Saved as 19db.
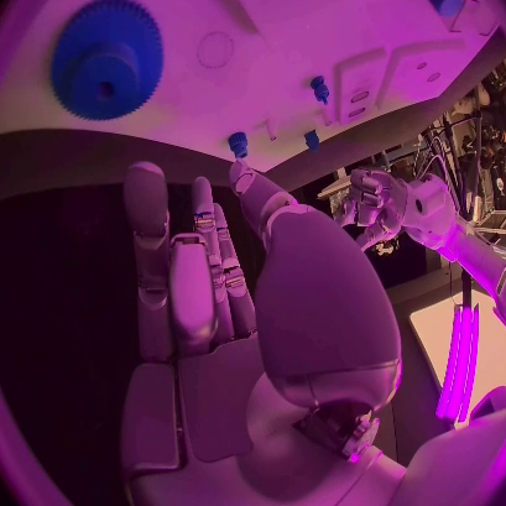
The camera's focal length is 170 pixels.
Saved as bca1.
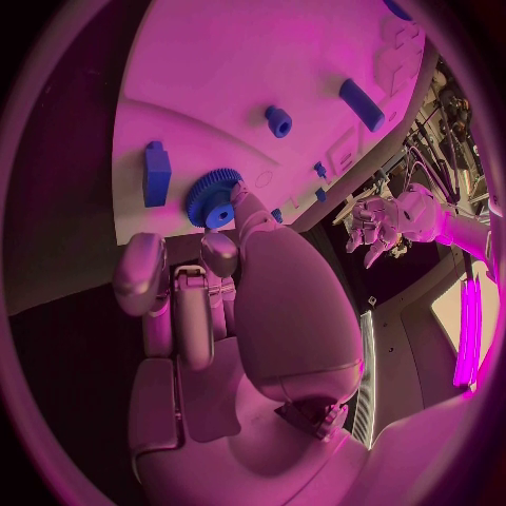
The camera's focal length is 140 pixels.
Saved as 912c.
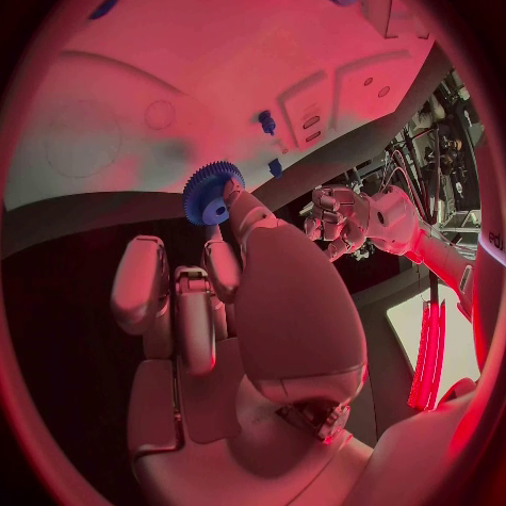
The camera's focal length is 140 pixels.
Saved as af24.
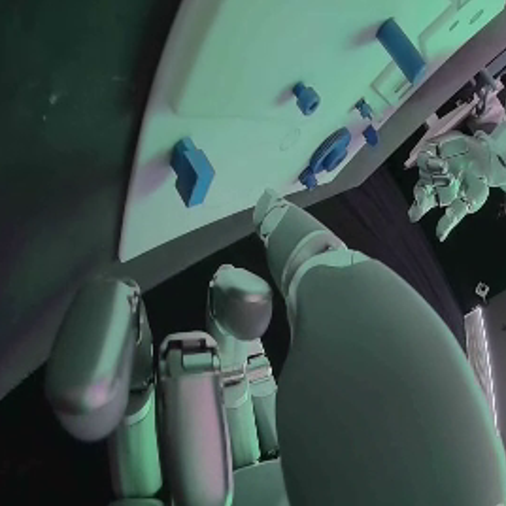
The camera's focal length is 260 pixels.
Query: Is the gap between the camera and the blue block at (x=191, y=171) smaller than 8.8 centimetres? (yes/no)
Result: no
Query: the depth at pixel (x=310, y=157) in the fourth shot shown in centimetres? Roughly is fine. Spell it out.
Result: thirty centimetres
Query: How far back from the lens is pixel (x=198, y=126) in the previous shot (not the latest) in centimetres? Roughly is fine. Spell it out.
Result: ten centimetres
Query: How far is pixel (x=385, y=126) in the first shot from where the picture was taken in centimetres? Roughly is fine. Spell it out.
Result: twenty-five centimetres
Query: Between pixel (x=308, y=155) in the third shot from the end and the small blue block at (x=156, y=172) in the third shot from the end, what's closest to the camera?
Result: the small blue block at (x=156, y=172) in the third shot from the end
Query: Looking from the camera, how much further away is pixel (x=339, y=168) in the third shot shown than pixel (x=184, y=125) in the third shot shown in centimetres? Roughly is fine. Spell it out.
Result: thirty-four centimetres
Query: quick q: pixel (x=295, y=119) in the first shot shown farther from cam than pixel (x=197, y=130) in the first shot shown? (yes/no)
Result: yes
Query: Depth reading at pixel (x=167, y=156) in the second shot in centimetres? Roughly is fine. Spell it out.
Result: six centimetres
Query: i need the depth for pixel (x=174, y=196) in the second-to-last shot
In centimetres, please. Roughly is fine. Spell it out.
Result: twenty centimetres
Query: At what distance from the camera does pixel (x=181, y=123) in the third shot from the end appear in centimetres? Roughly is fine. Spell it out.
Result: six centimetres
